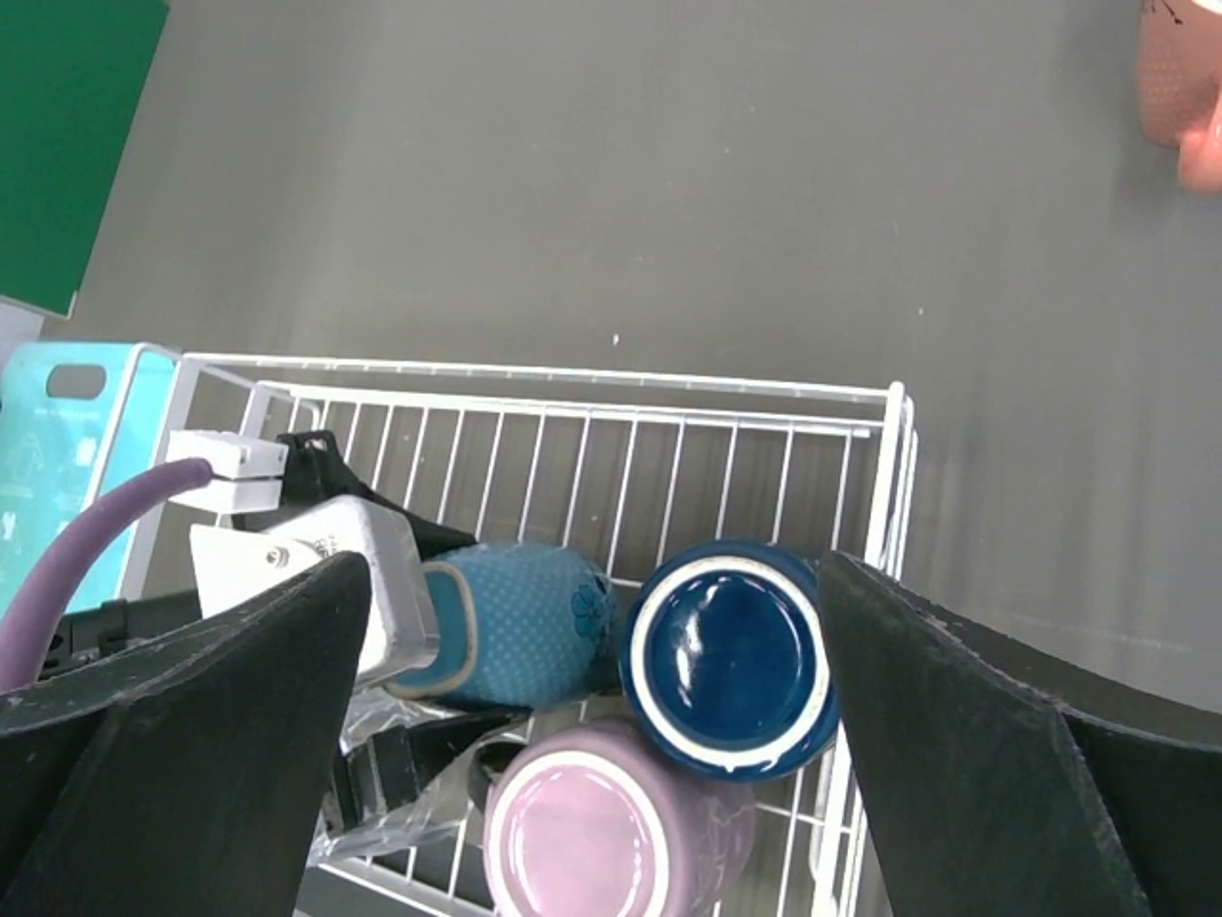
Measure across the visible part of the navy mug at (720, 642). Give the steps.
Physical size ~ 8.0 cm
Edge pixels: (704, 544), (744, 782)
Size in the image = sqrt((744 - 704)**2 + (782 - 544)**2) = 241 px
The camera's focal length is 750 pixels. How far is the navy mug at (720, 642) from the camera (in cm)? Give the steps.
Distance from the camera = focal length * physical size / size in the image = 750 * 8.0 / 241 = 24.9 cm
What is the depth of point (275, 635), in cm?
10.5
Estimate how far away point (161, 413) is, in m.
0.59
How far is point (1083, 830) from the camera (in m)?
0.07
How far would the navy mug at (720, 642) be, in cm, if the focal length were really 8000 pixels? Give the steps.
Distance from the camera = focal length * physical size / size in the image = 8000 * 8.0 / 241 = 265.6 cm
